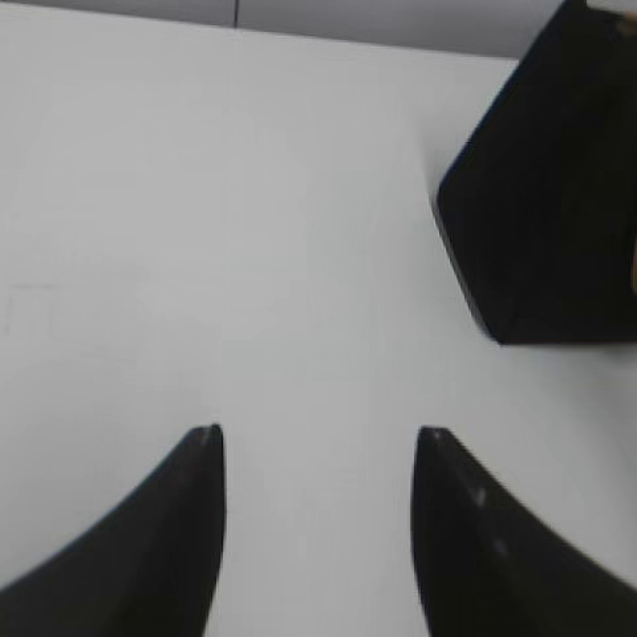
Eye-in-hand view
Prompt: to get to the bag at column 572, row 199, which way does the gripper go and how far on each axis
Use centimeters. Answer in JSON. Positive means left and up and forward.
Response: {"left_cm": -13.3, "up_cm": 0.2, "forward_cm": 23.8}

